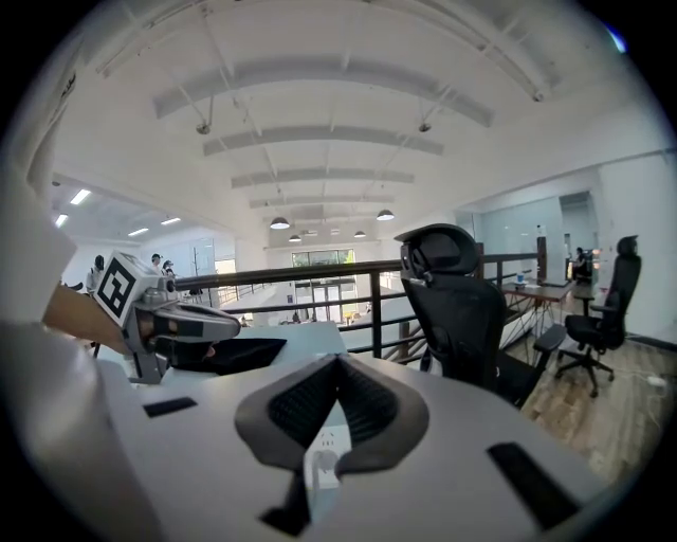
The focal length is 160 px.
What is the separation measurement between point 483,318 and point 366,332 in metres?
0.95

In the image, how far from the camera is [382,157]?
11.689 feet

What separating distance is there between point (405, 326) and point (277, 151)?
455.3 centimetres

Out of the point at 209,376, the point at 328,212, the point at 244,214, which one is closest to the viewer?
the point at 209,376

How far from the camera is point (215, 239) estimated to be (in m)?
4.71

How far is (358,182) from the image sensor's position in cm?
451.5

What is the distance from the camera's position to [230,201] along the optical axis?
4.00 meters

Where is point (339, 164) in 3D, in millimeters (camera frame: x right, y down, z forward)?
(-56, -3002, 3875)

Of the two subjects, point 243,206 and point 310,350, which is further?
point 243,206

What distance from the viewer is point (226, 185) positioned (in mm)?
3704

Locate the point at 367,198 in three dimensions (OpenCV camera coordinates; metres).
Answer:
(0.938, -2.671, 5.289)

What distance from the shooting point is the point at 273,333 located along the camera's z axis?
612 millimetres

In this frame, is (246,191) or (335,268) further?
(246,191)

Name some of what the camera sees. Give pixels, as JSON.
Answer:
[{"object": "strip", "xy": [324, 455]}]

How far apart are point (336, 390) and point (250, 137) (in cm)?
404.7

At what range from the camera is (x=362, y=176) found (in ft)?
13.90

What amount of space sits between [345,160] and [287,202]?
2.45 m

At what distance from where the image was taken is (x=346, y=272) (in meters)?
0.95
